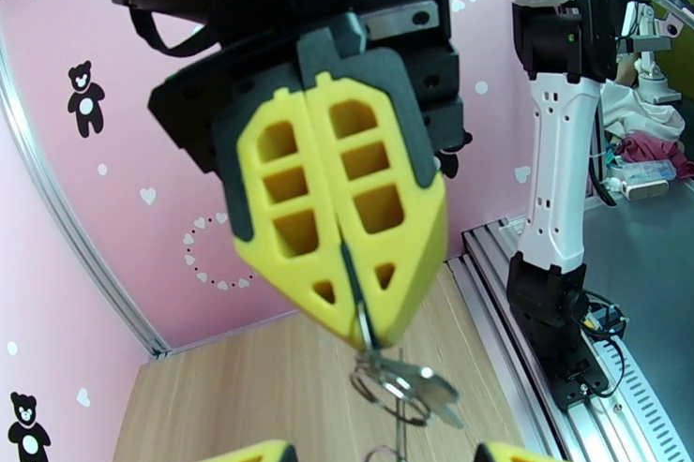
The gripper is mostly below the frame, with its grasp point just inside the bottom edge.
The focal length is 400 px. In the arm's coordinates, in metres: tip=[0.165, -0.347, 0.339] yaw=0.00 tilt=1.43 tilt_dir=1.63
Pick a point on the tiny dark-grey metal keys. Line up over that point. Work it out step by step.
Tiny dark-grey metal keys: pixel (439, 399)
Spot straight below the gripper: below the picture
Offset right in the picture ≈ 0.015 m
Offset up in the picture ≈ 0.009 m
Picture right, in the arm's axes = (cos(yaw), sin(yaw)) = (cos(0.00), sin(0.00)) = (1.000, 0.000)
Picture up, in the arm's axes = (-sin(yaw), cos(yaw)) = (0.000, 1.000)
Move = offset right × picture right + offset up × picture up = 0.015 × (1.000, 0.000) + 0.009 × (0.000, 1.000) = (0.015, 0.009) m
Goal = tip + move = (0.165, -0.347) + (0.015, 0.009) = (0.180, -0.338) m
Distance to move = √(0.015² + 0.009²) = 0.017 m
Lined up to begin with (within 0.02 m)? 0.017 < 0.02, so yes
